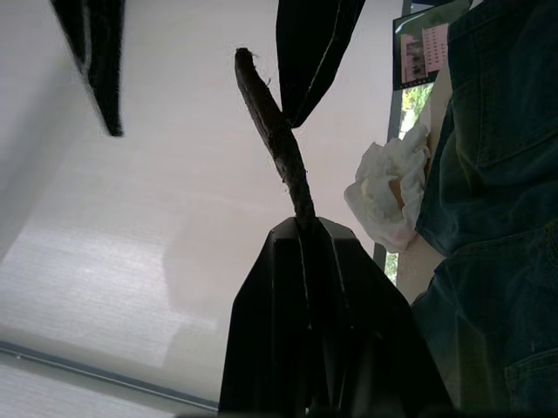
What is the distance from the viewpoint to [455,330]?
0.338 metres

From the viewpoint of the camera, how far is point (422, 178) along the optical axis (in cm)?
56.1

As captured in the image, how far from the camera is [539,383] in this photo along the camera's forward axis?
8.23 inches

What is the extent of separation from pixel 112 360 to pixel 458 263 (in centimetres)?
70.4

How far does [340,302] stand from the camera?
0.203 feet

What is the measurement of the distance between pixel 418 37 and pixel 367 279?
103.8 cm

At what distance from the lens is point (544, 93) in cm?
26.0

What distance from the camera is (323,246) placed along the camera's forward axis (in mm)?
78

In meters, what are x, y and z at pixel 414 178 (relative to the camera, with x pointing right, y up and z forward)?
(0.223, 0.049, 0.564)

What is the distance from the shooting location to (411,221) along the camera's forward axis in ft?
1.791

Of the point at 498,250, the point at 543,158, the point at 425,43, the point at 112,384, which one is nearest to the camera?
the point at 543,158

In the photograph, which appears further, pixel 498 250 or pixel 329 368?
pixel 498 250

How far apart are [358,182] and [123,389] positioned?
0.617 meters

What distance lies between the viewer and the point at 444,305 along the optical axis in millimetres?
380

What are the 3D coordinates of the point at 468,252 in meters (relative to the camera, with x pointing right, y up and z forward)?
(0.181, -0.041, 0.324)

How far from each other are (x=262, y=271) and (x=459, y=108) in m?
0.380

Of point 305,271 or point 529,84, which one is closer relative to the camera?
point 305,271

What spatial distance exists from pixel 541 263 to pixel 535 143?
0.301 feet

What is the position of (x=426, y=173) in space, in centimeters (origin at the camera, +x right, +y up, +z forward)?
(24.7, 5.8, 57.1)

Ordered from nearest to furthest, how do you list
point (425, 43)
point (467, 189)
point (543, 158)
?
1. point (543, 158)
2. point (467, 189)
3. point (425, 43)

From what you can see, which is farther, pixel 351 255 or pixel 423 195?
pixel 423 195

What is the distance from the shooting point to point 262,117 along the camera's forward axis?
8.7 centimetres

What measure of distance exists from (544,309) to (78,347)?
2.706 ft
